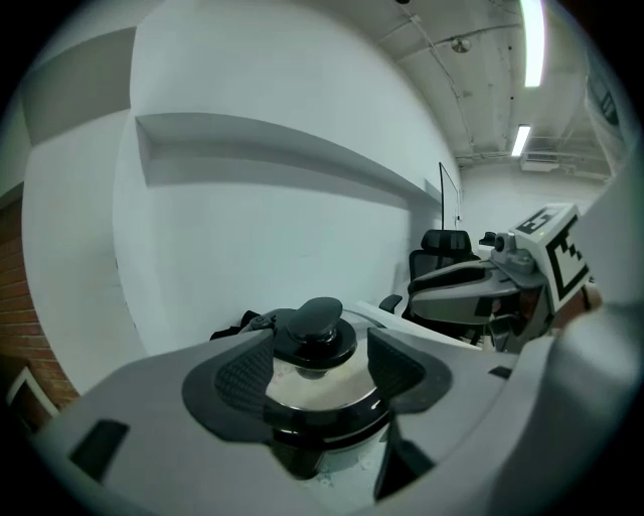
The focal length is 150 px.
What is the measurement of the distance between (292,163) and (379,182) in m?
0.643

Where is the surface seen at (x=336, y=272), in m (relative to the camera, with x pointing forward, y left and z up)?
(0.776, -0.076, -0.086)

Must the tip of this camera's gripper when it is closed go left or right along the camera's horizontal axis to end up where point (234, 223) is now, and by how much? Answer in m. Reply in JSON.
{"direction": "left", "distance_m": 0.307}

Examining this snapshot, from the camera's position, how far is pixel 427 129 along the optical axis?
1245 mm

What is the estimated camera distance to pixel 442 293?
116 mm

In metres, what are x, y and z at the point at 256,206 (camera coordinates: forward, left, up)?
(0.512, 0.238, 0.181)

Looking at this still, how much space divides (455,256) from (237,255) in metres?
1.261

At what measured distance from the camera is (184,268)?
0.388 m

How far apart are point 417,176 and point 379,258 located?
2.331ft

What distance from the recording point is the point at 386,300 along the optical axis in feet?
2.828

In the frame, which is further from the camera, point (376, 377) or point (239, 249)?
point (239, 249)

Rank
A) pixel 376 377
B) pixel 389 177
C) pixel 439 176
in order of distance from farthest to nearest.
pixel 439 176, pixel 389 177, pixel 376 377

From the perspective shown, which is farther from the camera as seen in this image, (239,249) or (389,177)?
(389,177)

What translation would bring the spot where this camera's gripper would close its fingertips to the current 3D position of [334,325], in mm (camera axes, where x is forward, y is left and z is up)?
(59, -7, -28)

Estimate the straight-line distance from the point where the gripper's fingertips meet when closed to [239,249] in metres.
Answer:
0.492

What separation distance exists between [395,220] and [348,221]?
546mm

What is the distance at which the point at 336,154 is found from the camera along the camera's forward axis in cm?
58.9

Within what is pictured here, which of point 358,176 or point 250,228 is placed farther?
point 358,176

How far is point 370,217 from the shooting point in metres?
0.908

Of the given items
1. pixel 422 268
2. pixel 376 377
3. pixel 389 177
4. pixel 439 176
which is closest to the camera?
pixel 376 377

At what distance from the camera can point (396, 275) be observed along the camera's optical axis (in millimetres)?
1196

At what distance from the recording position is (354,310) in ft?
2.313

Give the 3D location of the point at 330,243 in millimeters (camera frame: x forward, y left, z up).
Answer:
(736, -42, 61)

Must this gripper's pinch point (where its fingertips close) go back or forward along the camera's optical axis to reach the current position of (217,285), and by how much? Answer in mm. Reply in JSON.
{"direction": "forward", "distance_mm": 348}

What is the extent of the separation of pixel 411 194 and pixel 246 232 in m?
1.411

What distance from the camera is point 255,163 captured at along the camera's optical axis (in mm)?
485

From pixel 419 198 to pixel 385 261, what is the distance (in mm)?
917
